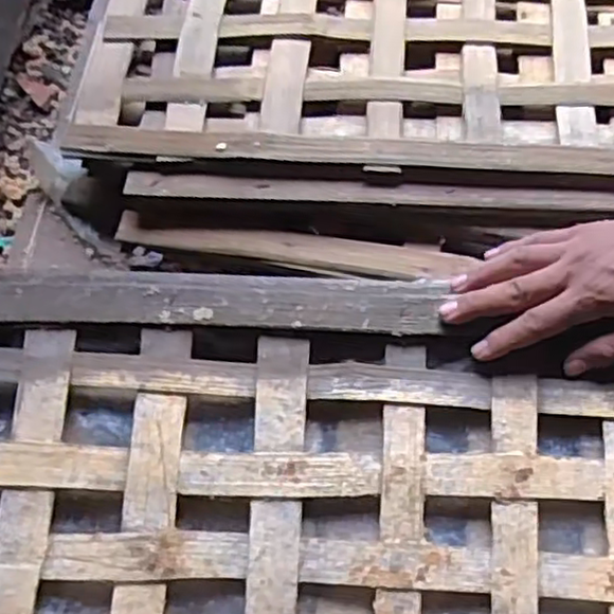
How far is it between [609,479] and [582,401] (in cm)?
5.2

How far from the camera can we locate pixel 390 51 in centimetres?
58.6

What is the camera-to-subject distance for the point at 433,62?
578 millimetres

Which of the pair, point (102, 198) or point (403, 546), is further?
point (102, 198)

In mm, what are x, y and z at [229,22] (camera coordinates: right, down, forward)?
(-56, -231, 624)

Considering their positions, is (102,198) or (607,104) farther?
(102,198)

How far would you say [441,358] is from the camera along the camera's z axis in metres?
0.459

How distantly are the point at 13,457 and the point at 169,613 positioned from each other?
0.440 ft

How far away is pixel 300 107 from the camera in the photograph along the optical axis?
0.574m

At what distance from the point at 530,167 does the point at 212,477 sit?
1.013 feet

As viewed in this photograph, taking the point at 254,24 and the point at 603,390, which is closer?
the point at 603,390

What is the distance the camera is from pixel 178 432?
468mm

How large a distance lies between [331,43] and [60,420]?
352 millimetres

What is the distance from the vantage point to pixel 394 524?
433 mm

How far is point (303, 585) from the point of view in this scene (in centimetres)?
43.2

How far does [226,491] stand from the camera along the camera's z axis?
0.452 m

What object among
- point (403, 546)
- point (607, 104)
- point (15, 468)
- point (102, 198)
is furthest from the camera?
point (102, 198)

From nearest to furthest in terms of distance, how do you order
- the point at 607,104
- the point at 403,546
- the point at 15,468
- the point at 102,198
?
the point at 403,546
the point at 15,468
the point at 607,104
the point at 102,198

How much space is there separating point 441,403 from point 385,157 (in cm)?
19.1

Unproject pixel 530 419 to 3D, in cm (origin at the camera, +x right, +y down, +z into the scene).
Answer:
(14.5, 7.3, 43.8)

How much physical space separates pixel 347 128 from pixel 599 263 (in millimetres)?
230

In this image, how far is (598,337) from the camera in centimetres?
42.7

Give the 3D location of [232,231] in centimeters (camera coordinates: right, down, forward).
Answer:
(-5.0, -5.5, 56.1)
